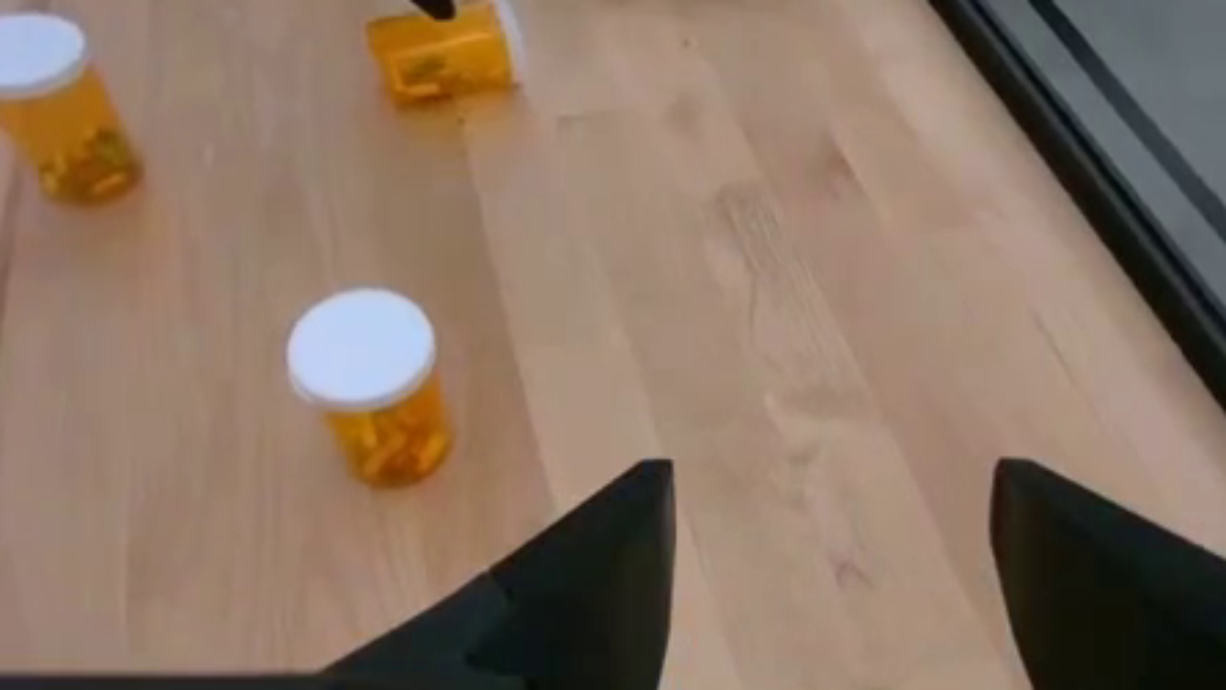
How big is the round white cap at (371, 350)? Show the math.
Actual size ≈ 4.4 cm
Edge pixels: (290, 350), (432, 350)
Size in the image = 432 − 290 = 142 px
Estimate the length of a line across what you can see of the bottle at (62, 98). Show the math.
Actual size ≈ 4.1 cm
Edge pixels: (12, 138), (94, 74)
Size in the image = √((94 − 12)² + (138 − 74)²) = 104 px
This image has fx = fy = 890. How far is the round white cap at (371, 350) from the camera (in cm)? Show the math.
Distance = focal length × actual size ÷ size in the image = 890 × 4.4 ÷ 142 = 27.6 cm
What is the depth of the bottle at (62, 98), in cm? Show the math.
Distance = focal length × actual size ÷ size in the image = 890 × 4.1 ÷ 104 = 35.1 cm
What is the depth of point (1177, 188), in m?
1.821
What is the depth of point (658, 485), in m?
0.098
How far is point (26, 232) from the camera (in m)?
0.367
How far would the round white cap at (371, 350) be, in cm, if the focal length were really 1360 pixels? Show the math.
Distance = focal length × actual size ÷ size in the image = 1360 × 4.4 ÷ 142 = 42.1 cm
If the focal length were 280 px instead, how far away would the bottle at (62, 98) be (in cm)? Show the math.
Distance = focal length × actual size ÷ size in the image = 280 × 4.1 ÷ 104 = 11.0 cm
